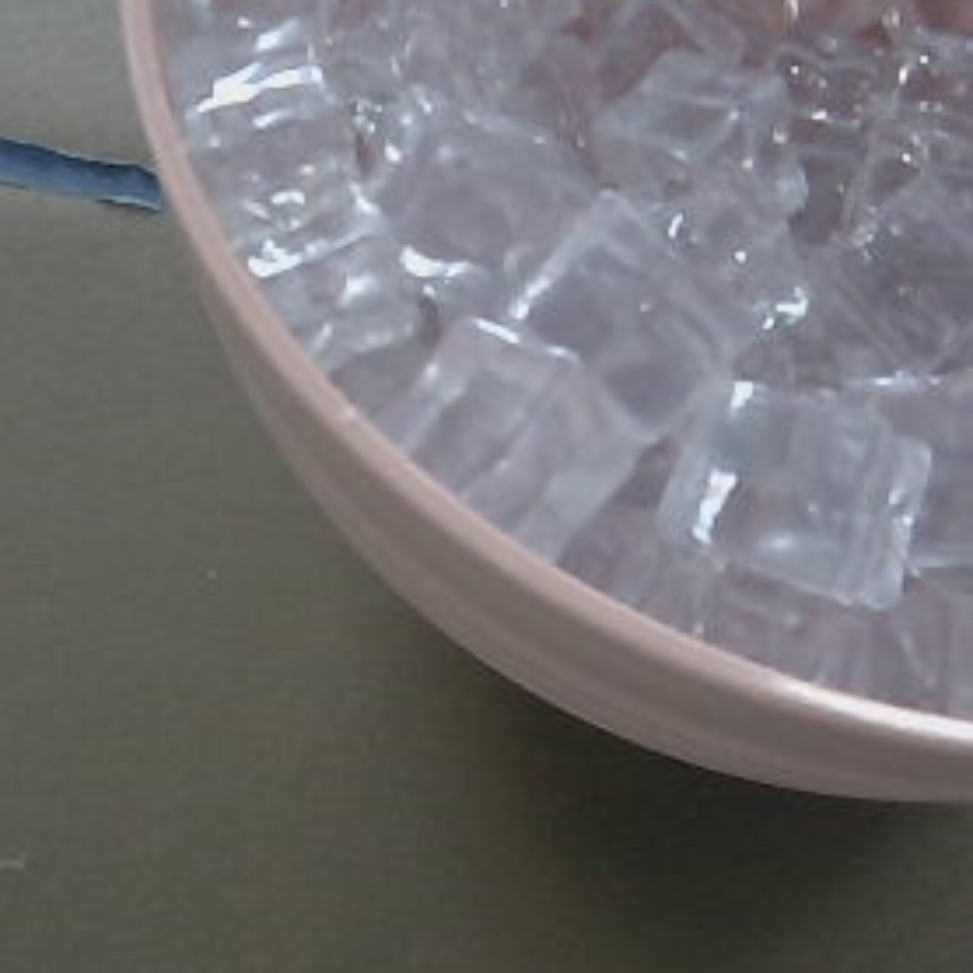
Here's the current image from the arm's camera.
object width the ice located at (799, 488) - 2.9 cm
